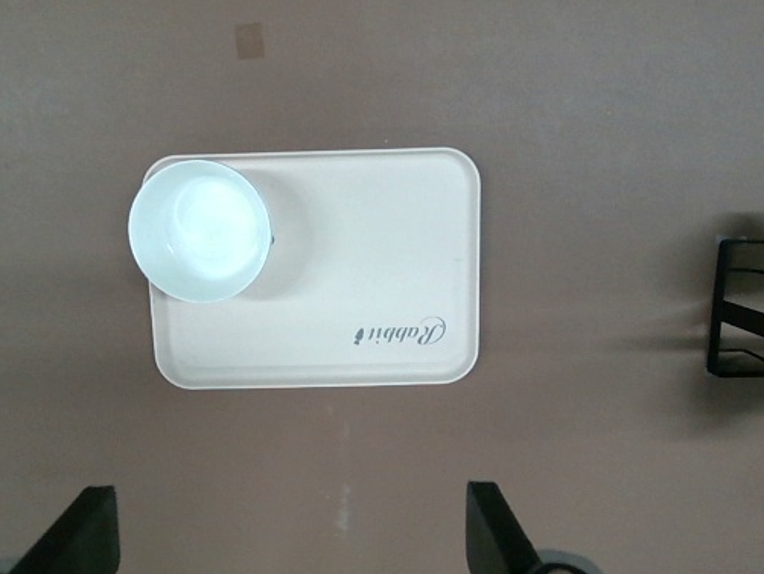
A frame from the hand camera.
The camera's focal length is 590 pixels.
**Question:** If you want to line up with the bowl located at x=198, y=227, is it a left or a right move?
**Answer:** left

**Question:** The bowl: how far in front of the fingers, along the direction the hand points in millimetres? No need to be exact.
**Answer:** 374 mm

**Question:** Find the gripper displacement, left-right and up-down in the camera view, that aligns it with the tray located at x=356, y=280. Use millimetres. No need to be exact.
**Answer:** 33 mm right, 19 mm up

